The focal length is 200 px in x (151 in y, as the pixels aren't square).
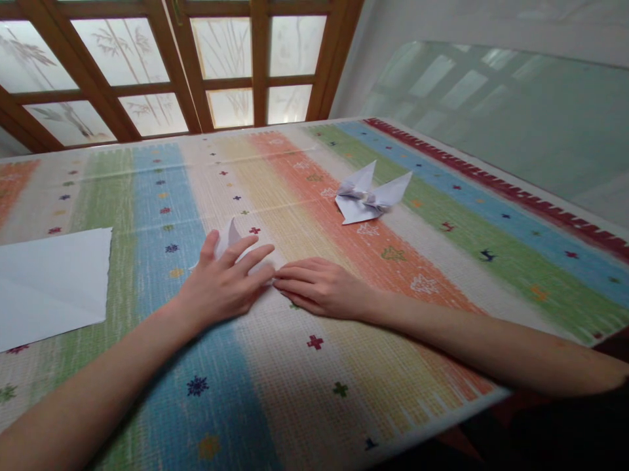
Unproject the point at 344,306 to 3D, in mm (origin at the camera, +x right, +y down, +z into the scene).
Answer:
(32, 109, 252)

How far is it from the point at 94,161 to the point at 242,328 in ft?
2.10

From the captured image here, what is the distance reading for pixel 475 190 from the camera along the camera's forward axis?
566 mm

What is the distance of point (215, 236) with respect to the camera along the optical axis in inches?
8.66

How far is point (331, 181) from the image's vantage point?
49.5cm

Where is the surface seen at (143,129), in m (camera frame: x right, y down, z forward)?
(-1.400, -1.175, 1.403)

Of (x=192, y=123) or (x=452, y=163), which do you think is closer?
(x=452, y=163)

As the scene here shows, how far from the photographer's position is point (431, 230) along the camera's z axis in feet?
1.45

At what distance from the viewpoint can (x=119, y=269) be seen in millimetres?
249

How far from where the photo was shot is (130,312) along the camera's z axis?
0.721ft

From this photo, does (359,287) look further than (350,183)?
No

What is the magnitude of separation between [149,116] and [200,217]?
1.90 metres

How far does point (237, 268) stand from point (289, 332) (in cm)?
13.6

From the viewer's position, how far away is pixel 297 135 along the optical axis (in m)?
0.64

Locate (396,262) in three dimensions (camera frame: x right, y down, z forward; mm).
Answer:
(126, 59, 375)

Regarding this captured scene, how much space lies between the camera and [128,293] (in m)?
0.23

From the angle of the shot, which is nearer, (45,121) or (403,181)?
(403,181)

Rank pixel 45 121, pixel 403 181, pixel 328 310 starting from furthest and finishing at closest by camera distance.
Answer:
1. pixel 45 121
2. pixel 403 181
3. pixel 328 310

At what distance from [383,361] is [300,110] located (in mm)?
2383

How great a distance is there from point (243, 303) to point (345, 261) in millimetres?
188

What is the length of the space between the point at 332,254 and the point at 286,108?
2152 millimetres

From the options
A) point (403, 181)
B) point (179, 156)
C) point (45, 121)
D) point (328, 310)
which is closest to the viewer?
point (328, 310)

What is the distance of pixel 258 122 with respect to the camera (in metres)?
1.84
